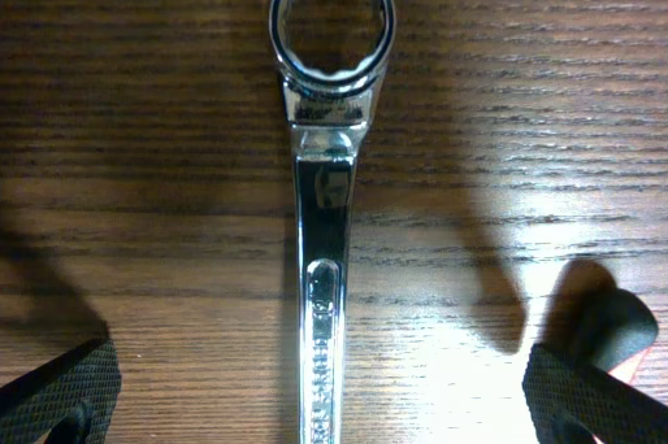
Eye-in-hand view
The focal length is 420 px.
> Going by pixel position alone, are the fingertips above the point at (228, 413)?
Yes.
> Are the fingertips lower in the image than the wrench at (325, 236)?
Yes.
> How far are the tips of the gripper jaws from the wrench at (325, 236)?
32 millimeters from the fingertips.
